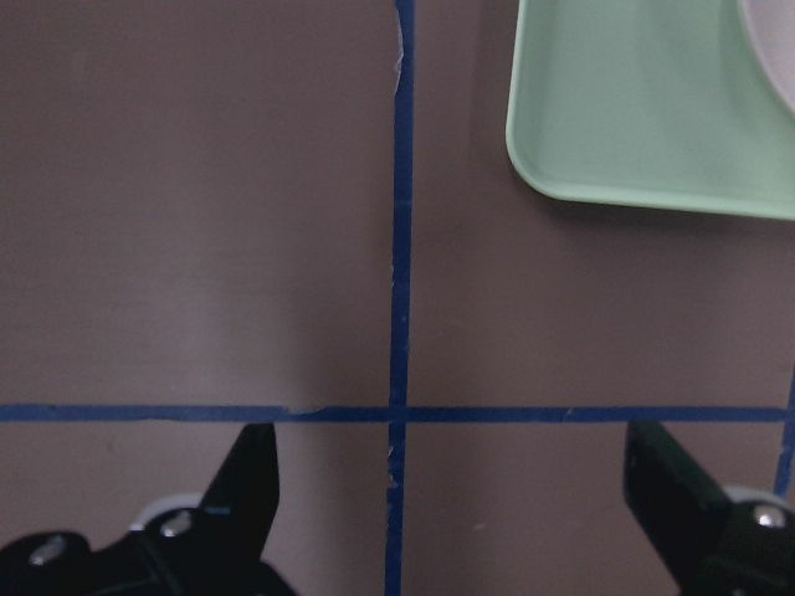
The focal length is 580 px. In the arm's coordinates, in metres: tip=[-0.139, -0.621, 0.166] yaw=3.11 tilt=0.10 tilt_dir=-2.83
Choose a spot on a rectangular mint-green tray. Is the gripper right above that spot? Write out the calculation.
Rectangular mint-green tray: pixel (644, 106)
Spot straight below the gripper: (407, 316)
Gap right in the picture ≈ 0.126 m
Gap up in the picture ≈ 0.109 m
Picture right, in the arm's axes = (cos(yaw), sin(yaw)) = (cos(3.11), sin(3.11)) = (-1.000, 0.032)
Picture up, in the arm's axes = (-sin(yaw), cos(yaw)) = (-0.032, -1.000)
Move = gap right × picture right + gap up × picture up = 0.126 × (-1.000, 0.032) + 0.109 × (-0.032, -1.000) = (-0.129, -0.105) m
Goal = tip + move = (-0.139, -0.621) + (-0.129, -0.105) = (-0.268, -0.726) m
Distance to move = √((-0.129)² + (-0.105)²) = 0.166 m
Lined up (within 0.02 m)? 0.166 ≥ 0.02, so no
